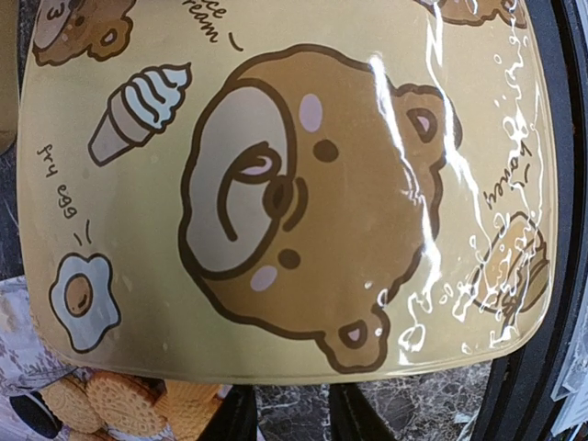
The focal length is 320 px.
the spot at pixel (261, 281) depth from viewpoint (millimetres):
79
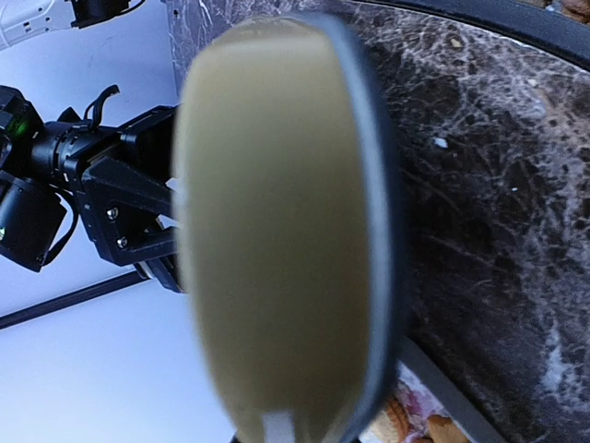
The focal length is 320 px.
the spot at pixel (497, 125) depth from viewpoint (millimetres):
76
